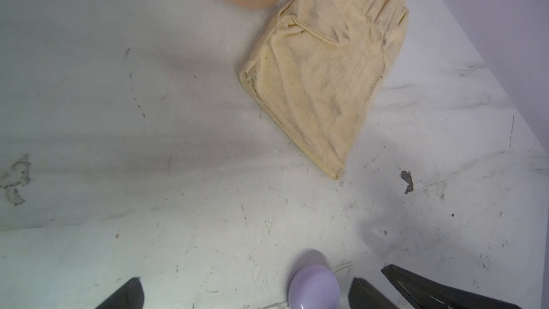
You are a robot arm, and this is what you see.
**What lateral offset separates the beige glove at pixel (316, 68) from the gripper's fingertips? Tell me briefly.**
Best guess: 6.7cm right.

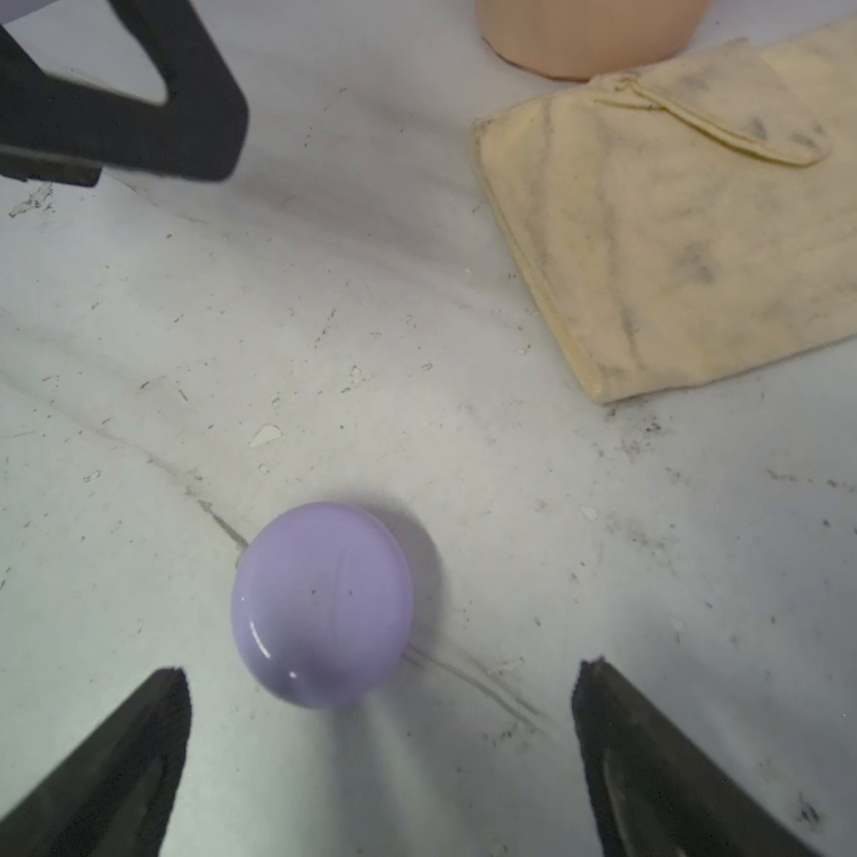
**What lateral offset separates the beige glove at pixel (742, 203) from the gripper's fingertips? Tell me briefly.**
Best guess: 14.1cm right.

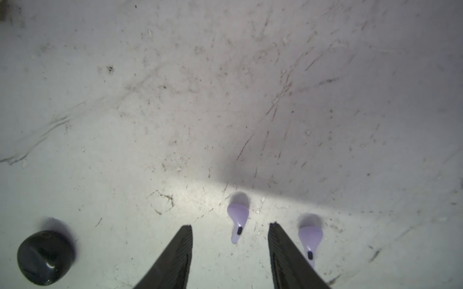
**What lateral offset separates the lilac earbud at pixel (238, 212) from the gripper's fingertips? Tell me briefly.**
Best guess: 0.9cm right.

